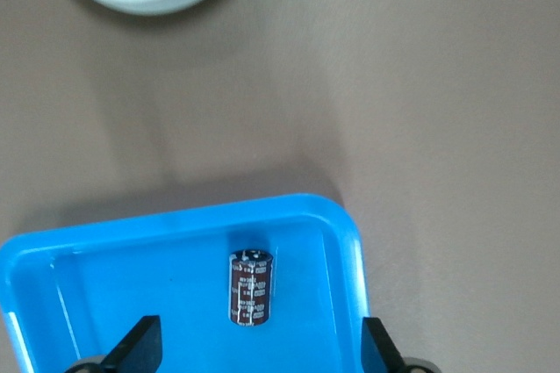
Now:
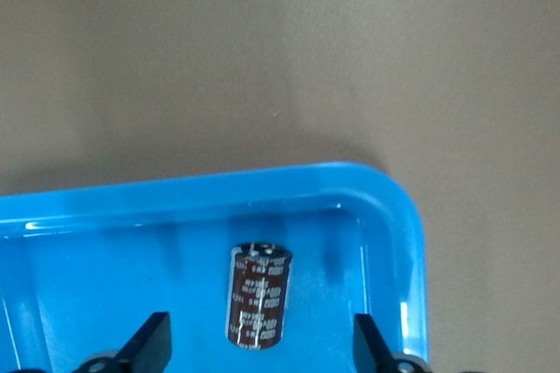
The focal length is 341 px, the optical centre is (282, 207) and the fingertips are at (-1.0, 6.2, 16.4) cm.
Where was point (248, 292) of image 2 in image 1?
[242, 286]
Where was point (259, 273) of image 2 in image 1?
[249, 272]
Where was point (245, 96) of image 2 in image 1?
[232, 143]
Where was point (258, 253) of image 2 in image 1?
[248, 258]
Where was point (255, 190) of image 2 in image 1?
[243, 216]
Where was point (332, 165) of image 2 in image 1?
[296, 197]
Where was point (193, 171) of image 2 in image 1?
[195, 200]
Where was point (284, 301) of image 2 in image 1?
[269, 290]
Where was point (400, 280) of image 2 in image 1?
[348, 274]
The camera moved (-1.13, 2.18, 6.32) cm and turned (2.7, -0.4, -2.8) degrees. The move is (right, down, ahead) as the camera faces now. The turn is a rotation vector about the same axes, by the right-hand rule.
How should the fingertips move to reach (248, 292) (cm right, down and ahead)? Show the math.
In image 1: (242, 286)
Lens distortion: small
With the camera's turn undone = (242, 286) rotated by (-2.7, 0.4, 2.8) degrees = (240, 301)
Shift in y = 301 - 292 = 9 px, too small to triangulate
Depth ≈ 15.8 cm
Right of the camera = (x - centre x) · depth / focal length = (248 - 282) · 15.8 / 341 = -1.6 cm
Down from the camera = (y - centre y) · depth / focal length = (292 - 207) · 15.8 / 341 = 3.9 cm
From the fingertips = (right, down, depth) - fingertips = (-1.6, 3.9, 15.8) - (-1.0, 6.2, 16.4) = (-0.6, -2.3, -0.6) cm
Between the fingers? no
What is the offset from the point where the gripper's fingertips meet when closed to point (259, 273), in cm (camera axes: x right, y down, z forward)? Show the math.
In image 1: (249, 272)
Lens distortion: small, but the point shifts too little to triangulate reliably
Depth ≈ 15.6 cm
Right of the camera = (x - centre x) · depth / focal length = (259 - 282) · 15.6 / 341 = -1.1 cm
Down from the camera = (y - centre y) · depth / focal length = (273 - 207) · 15.6 / 341 = 3.0 cm
From the fingertips = (right, down, depth) - fingertips = (-1.1, 3.0, 15.6) - (-1.0, 6.2, 16.4) = (-0.1, -3.2, -0.8) cm
Between the fingers? no
